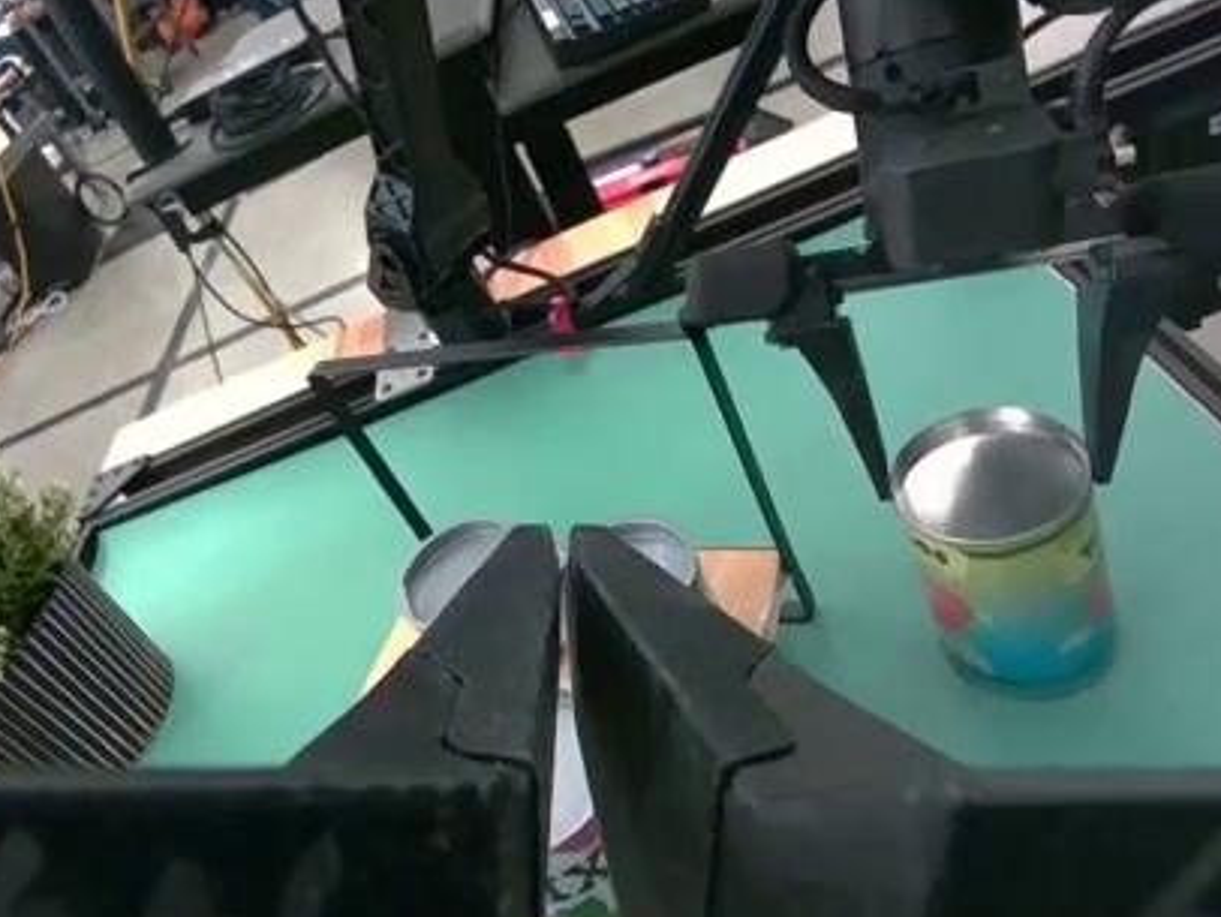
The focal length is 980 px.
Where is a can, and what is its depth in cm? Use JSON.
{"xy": [993, 497], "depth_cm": 34.9}
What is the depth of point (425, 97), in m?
0.585
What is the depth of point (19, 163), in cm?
436.7
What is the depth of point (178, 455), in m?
0.848
